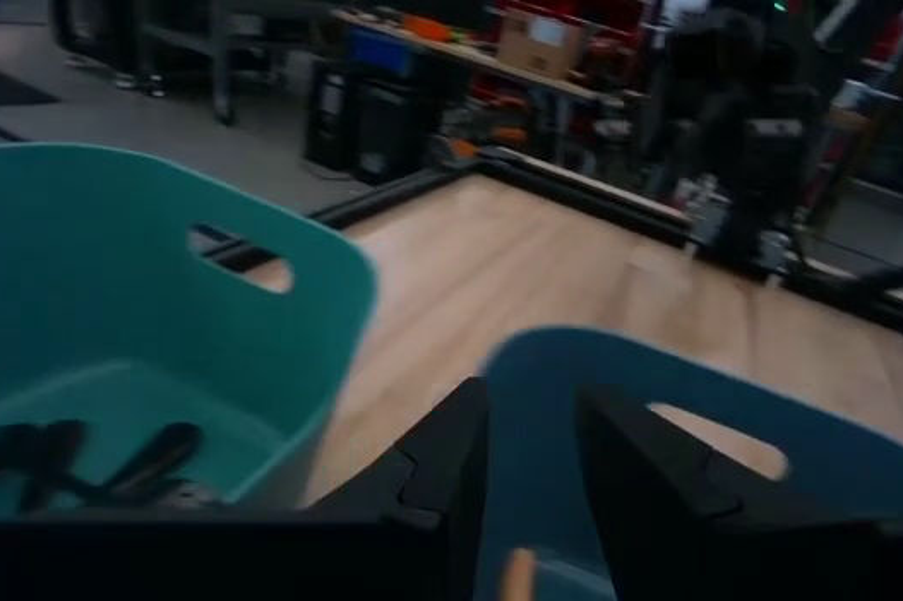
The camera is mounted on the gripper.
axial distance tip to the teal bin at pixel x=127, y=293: 0.173 m
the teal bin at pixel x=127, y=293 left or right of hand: Left
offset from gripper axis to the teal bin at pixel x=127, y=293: 0.198 m left; 0.032 m down
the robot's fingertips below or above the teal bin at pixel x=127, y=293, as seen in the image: Below
